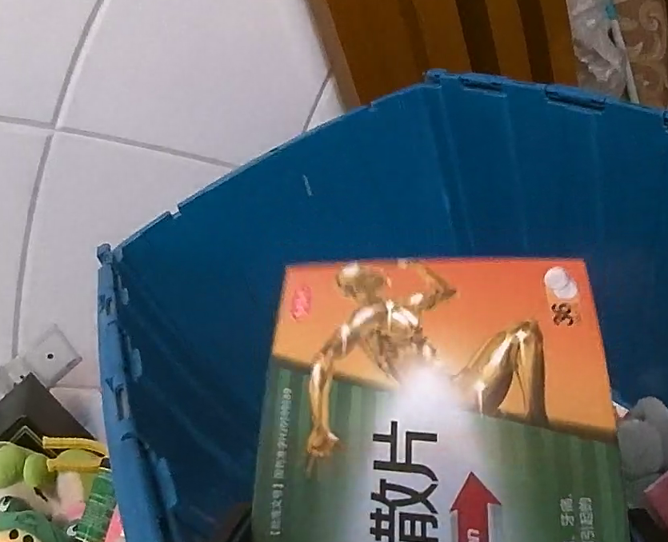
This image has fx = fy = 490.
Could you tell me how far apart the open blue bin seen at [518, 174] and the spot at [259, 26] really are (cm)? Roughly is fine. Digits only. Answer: 53
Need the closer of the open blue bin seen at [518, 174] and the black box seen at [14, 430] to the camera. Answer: open blue bin
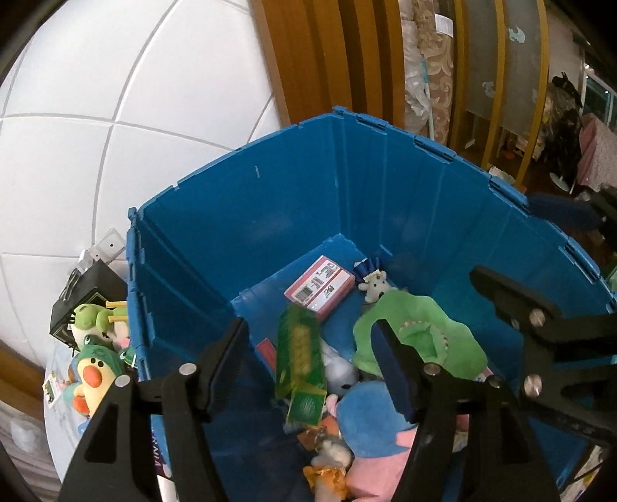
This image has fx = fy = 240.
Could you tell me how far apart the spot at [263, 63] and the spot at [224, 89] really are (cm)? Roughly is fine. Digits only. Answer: 14
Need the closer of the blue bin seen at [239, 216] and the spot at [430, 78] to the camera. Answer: blue bin seen at [239, 216]
